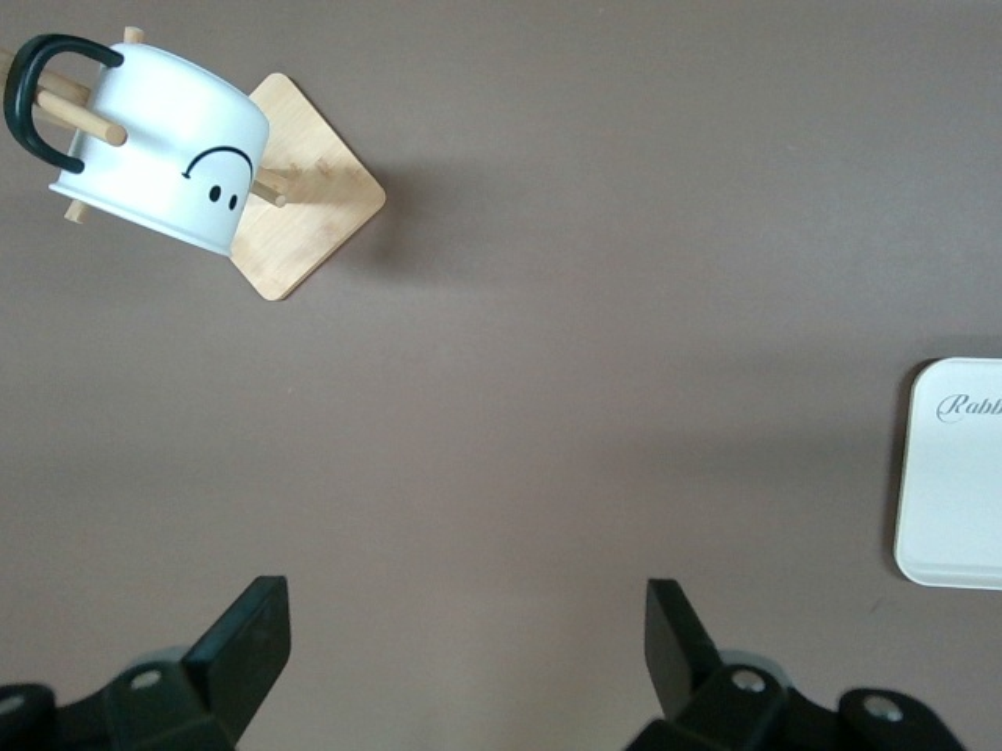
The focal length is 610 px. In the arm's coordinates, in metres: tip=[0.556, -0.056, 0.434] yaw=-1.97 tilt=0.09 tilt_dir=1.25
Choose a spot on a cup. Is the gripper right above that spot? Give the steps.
Cup: pixel (179, 179)
Where the gripper would land: (536, 402)
Gap right in the image ≈ -0.171 m
Gap up in the image ≈ 0.157 m
Image right, in the arm's axes = (cos(yaw), sin(yaw)) = (cos(-1.97), sin(-1.97)) = (-0.389, -0.921)
Image up, in the arm's axes = (-sin(yaw), cos(yaw)) = (0.921, -0.389)
Move = gap right × image right + gap up × image up = -0.171 × (-0.389, -0.921) + 0.157 × (0.921, -0.389) = (0.211, 0.096) m
Goal = tip + move = (0.556, -0.056) + (0.211, 0.096) = (0.767, 0.040) m
Distance to move = √(0.211² + 0.096²) = 0.232 m
Lined up (within 0.02 m)? 0.232 ≥ 0.02, so no
